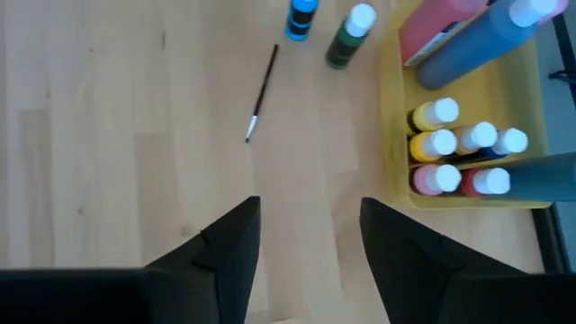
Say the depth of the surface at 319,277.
36.3 cm
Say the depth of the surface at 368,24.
30.8 cm
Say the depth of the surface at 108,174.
34.9 cm
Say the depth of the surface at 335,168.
38.4 cm
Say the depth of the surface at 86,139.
35.1 cm
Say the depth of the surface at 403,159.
33.5 cm
